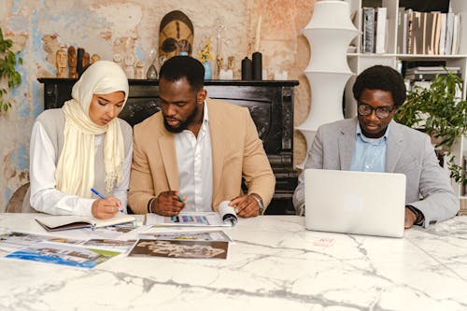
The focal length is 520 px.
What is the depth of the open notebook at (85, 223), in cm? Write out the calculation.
Endpoints: (37, 222), (135, 220)
Actual size ≈ 36.2 cm
Apparent size = √((135 - 37)² + (222 - 220)²) = 98 px
Distance = focal length · actual size / apparent size = 520 · 36.2 / 98 = 192.1 cm
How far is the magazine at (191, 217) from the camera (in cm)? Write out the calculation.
Endpoints: (146, 215), (237, 216)
Actual size ≈ 35.8 cm
Apparent size = √((237 - 146)² + (216 - 215)²) = 91 px
Distance = focal length · actual size / apparent size = 520 · 35.8 / 91 = 204.6 cm
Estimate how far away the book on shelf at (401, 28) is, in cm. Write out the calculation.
Endpoints: (402, 7), (401, 53)
Actual size ≈ 35.8 cm
Apparent size = √((402 - 401)² + (53 - 7)²) = 46 px
Distance = focal length · actual size / apparent size = 520 · 35.8 / 46 = 404.7 cm
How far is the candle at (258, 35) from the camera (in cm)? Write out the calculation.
Endpoints: (259, 15), (256, 51)
Actual size ≈ 27.3 cm
Apparent size = √((259 - 256)² + (51 - 15)²) = 36 px
Distance = focal length · actual size / apparent size = 520 · 27.3 / 36 = 394.3 cm
